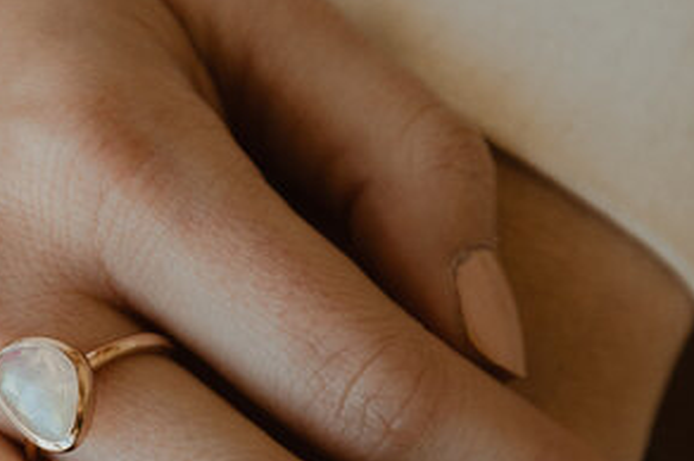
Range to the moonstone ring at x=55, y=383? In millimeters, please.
Approx. 268 mm
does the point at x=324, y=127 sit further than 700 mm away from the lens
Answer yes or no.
No
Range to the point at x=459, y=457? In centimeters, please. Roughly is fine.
Approx. 27 cm
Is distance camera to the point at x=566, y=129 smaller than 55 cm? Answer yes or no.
Yes
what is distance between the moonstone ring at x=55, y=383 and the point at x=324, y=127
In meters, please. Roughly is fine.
Approx. 0.05 m
